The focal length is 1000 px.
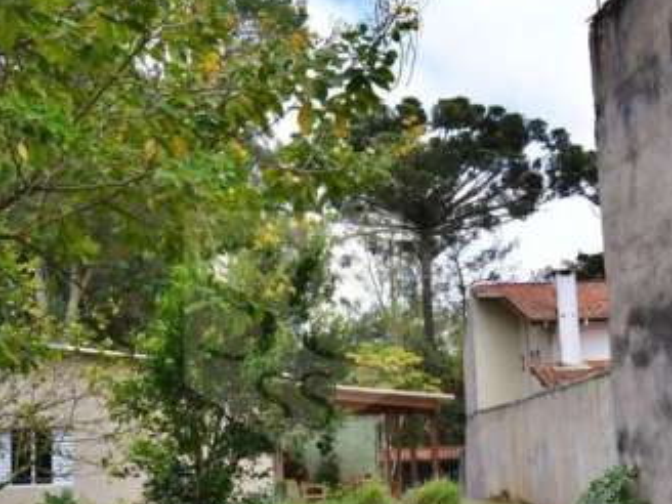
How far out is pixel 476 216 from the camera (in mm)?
31746

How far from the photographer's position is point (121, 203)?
5.21 meters

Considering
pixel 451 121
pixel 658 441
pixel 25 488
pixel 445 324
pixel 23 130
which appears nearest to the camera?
pixel 23 130

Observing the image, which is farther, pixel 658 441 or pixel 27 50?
pixel 658 441

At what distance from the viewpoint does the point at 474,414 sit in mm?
25466

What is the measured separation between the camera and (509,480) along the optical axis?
68.6ft

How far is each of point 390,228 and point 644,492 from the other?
22328 mm

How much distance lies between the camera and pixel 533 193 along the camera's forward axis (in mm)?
30785

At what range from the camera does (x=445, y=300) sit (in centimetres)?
3694

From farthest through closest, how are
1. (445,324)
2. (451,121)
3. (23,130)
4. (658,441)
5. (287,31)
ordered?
(445,324) > (451,121) > (658,441) > (287,31) > (23,130)

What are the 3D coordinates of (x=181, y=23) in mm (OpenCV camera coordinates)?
(-826, -1209, 5396)

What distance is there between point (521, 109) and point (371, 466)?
13114 millimetres

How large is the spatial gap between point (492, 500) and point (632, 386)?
12.5 m

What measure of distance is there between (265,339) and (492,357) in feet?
62.8

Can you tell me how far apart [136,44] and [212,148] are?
711mm

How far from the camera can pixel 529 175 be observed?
30.6m

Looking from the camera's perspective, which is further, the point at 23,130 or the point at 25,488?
the point at 25,488

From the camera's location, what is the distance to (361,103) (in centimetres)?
531

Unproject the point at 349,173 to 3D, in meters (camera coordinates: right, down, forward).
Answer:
(0.07, -0.44, 5.75)

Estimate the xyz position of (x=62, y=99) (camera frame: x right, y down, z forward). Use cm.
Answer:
(-145, -80, 531)

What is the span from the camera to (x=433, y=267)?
116 feet

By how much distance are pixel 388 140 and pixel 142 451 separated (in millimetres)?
3561

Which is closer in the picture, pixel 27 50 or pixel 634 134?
pixel 27 50
